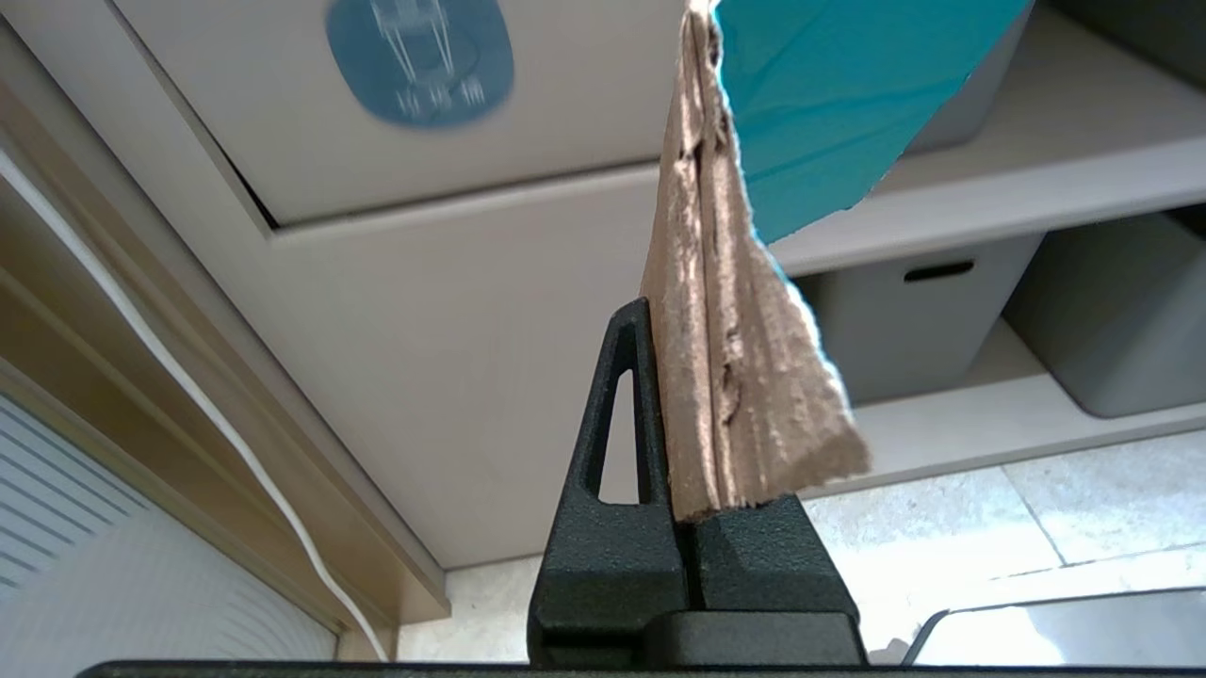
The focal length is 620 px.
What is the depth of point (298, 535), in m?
0.589
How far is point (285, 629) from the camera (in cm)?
60.2
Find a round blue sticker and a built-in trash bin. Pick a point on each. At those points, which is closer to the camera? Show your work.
Round blue sticker: pixel (420, 50), depth ~ 35.4 cm
Built-in trash bin: pixel (1107, 304), depth ~ 75.1 cm
Compare the depths: 35.4 < 75.1
Closer: round blue sticker
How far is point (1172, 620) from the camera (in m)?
0.473
